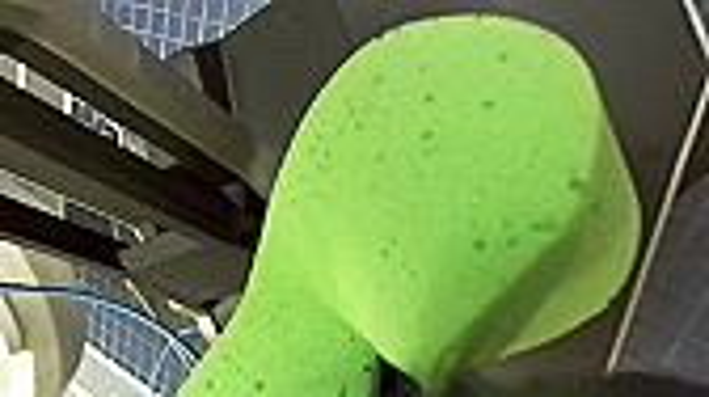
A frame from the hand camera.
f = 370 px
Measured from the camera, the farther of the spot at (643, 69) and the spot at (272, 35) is the spot at (272, 35).
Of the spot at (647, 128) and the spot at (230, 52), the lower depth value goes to the spot at (647, 128).
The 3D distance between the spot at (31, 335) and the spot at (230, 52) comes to 42.6 cm.
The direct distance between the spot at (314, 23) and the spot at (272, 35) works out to 6.5 cm.
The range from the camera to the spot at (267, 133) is 44.1 cm.
